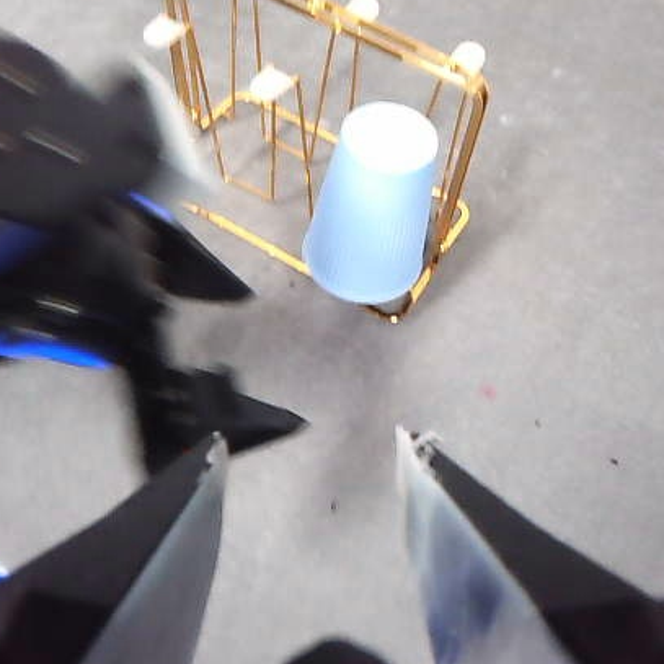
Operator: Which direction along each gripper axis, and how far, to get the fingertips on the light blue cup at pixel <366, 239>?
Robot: Right by 25 millimeters, down by 46 millimeters and forward by 309 millimeters
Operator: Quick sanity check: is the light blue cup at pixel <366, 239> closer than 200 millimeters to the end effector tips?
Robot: No
